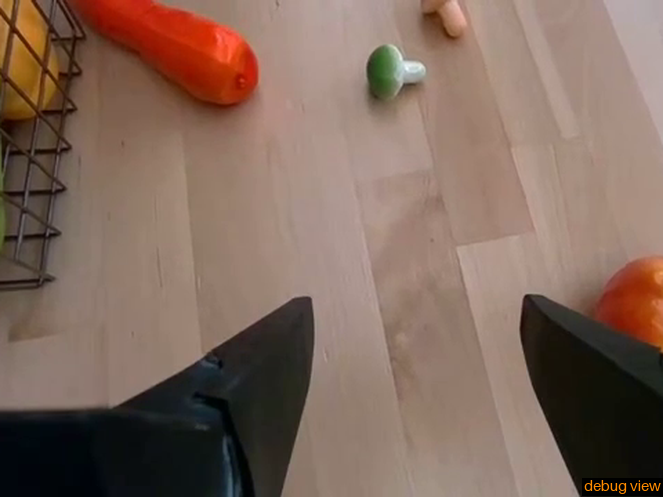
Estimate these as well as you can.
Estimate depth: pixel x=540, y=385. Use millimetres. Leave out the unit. 91
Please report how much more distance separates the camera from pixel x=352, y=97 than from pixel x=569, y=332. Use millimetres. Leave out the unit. 196
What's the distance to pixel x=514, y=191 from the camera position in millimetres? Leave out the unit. 253
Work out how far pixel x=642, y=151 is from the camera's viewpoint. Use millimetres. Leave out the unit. 257
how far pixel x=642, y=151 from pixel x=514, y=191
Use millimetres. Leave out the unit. 88
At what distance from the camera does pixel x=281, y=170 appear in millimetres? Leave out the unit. 263
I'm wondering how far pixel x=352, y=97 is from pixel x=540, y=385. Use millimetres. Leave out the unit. 223
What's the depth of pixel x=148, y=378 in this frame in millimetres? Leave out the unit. 232
